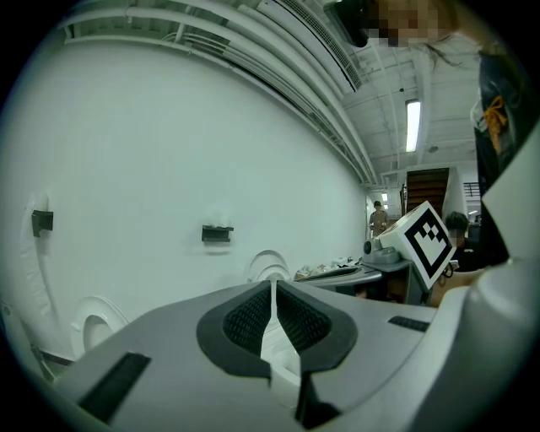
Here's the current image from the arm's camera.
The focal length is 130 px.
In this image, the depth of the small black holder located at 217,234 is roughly 75 cm.
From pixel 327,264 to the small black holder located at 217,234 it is 165 cm.
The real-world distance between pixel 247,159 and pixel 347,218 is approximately 223 cm.
